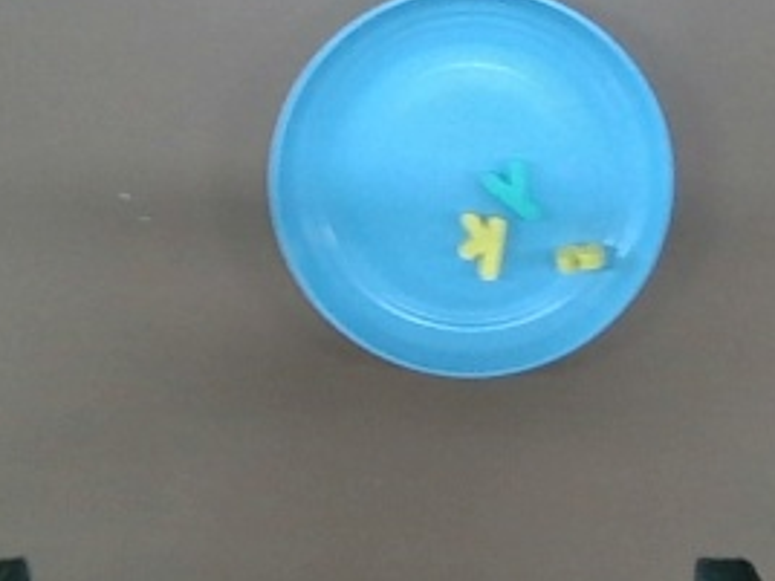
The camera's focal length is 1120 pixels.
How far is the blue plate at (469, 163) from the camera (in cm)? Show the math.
True size ≈ 19.8 cm
Opposite edges: (270, 182), (672, 182)
Size in pixels = 672 − 270 = 402 px
Distance = focal length × true size ÷ size in pixels = 1120 × 19.8 ÷ 402 = 55.2 cm
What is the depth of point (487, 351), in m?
0.574
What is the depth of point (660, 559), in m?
0.611
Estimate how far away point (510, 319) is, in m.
0.582
